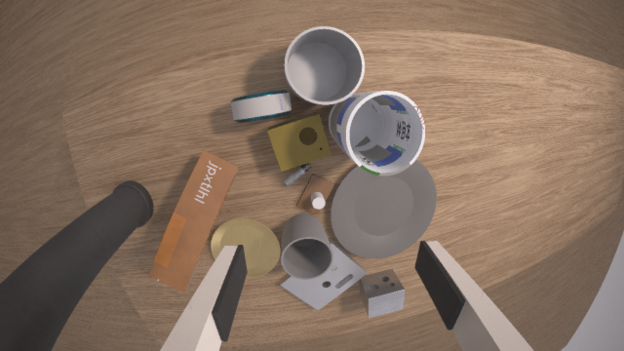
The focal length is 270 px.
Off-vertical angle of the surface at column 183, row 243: 61 degrees
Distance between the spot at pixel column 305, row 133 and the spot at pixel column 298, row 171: 3 inches
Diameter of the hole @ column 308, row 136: 1 inch
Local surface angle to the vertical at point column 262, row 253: 90 degrees
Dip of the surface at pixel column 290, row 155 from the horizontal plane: 0 degrees
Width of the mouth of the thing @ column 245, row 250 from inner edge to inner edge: 5 inches
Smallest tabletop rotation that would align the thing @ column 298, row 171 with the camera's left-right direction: 40 degrees
